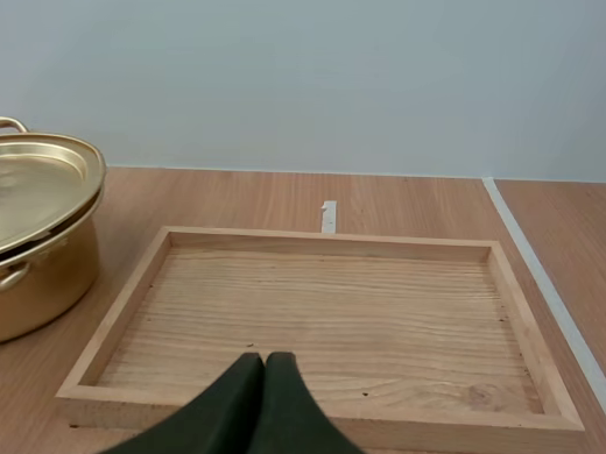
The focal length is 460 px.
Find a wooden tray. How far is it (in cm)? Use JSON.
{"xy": [416, 342], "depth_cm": 28.1}
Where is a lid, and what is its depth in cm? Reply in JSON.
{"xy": [20, 183], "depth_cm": 30.1}
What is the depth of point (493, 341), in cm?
28.3
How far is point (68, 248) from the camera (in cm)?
28.4
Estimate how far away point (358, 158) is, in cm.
47.4
